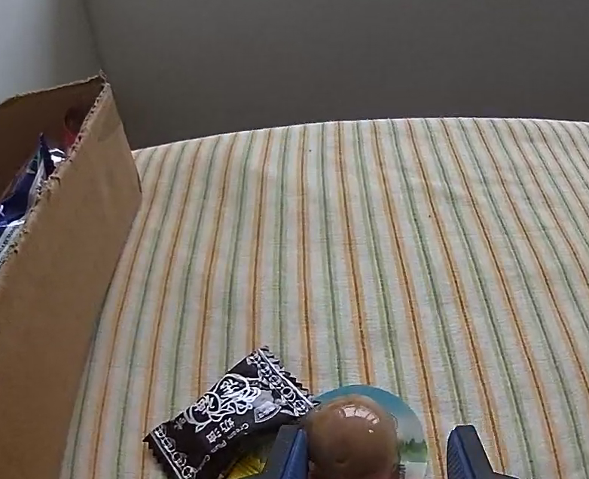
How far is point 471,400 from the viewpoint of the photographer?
0.130m

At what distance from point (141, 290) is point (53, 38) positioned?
18.45 inches

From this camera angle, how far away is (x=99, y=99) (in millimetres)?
166

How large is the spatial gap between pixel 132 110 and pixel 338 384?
649 millimetres

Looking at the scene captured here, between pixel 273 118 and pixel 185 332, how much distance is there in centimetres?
58.0

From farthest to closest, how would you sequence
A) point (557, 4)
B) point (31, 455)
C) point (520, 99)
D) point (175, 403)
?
point (520, 99) → point (557, 4) → point (175, 403) → point (31, 455)

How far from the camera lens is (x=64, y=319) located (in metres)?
0.141

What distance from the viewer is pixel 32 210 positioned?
0.122 metres

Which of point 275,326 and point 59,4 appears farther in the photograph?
point 59,4

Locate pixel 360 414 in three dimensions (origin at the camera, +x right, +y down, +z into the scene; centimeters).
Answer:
(1.6, 4.5, 11.3)

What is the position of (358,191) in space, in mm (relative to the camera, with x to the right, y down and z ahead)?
(28, -21, 204)

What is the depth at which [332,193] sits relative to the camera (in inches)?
8.06

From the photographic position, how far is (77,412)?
14.3cm

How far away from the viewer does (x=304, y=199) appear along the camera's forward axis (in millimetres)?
203

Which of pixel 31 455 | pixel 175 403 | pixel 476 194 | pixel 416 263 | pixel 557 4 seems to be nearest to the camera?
pixel 31 455

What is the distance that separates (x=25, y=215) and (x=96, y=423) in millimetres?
72

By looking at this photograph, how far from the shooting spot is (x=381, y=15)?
1.926ft

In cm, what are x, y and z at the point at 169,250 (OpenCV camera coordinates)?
(-5.4, 0.4, 19.3)

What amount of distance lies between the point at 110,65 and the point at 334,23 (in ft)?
1.069

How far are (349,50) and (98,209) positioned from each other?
545 mm

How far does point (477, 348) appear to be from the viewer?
14.3 centimetres

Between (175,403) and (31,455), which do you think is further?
(175,403)

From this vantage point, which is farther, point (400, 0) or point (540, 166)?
point (400, 0)
